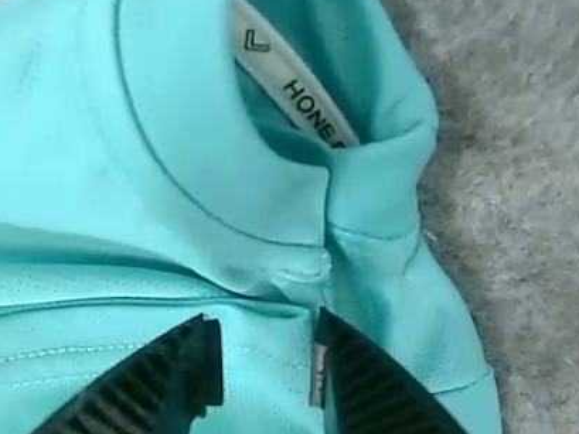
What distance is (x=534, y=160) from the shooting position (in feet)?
0.452

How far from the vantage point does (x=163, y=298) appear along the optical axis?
5.30 inches

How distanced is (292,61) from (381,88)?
1.8cm

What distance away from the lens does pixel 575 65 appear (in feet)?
0.424

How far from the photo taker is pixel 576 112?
13.3 centimetres

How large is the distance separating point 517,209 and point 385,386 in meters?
0.057

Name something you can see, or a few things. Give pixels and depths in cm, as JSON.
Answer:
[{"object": "collar", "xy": [297, 45], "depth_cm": 12.2}, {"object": "teal shirt", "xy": [30, 170], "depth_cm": 11.4}]

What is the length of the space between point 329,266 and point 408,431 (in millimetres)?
42

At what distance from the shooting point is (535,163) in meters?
0.138

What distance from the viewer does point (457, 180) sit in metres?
0.140

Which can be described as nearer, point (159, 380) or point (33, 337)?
point (159, 380)

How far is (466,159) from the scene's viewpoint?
13.8cm

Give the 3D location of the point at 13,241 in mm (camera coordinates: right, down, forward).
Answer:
(-55, 5, 127)

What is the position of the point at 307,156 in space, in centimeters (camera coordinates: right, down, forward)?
(0.4, -1.2, 12.5)

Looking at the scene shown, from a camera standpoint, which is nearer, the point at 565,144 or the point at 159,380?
the point at 159,380

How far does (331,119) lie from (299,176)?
18mm

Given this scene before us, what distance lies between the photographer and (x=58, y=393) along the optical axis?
0.444ft
